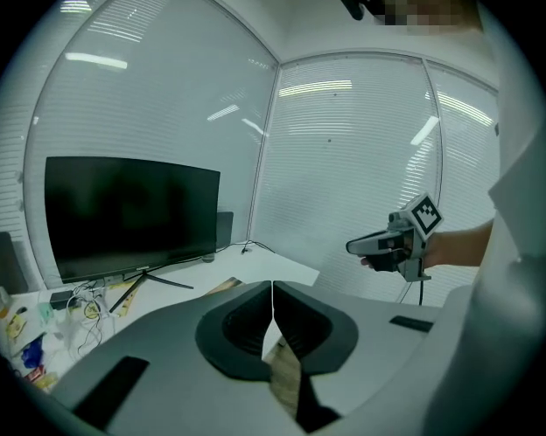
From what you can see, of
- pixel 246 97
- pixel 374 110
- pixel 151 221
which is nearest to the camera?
pixel 151 221

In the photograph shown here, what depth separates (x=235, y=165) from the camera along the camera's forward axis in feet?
2.476

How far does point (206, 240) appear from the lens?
50.4cm

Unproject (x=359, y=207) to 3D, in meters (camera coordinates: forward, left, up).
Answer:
(0.624, -0.455, 0.055)

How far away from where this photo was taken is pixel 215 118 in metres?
0.547

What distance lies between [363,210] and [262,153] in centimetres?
76.6

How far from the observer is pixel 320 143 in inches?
27.46

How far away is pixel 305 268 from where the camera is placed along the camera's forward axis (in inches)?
28.59

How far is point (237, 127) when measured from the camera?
676 millimetres

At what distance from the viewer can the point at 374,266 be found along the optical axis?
234mm

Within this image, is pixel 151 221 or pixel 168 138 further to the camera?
pixel 168 138

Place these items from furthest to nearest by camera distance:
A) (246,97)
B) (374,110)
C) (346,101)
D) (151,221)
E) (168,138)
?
(246,97)
(346,101)
(374,110)
(168,138)
(151,221)

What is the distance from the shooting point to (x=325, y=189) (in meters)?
0.710

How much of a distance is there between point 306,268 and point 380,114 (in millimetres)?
988

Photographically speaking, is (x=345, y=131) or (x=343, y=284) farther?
(x=343, y=284)

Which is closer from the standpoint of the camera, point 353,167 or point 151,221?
point 151,221

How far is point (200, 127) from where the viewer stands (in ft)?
1.645

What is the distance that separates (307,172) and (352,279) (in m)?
0.688

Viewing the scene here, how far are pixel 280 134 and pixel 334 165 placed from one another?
445mm

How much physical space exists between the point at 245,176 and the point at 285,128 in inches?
17.16

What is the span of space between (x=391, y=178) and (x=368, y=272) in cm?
51.5

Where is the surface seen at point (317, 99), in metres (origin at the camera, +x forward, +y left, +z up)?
(0.665, -0.289, 0.783)

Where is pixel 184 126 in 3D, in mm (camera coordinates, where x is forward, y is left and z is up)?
(438, 385, 397)
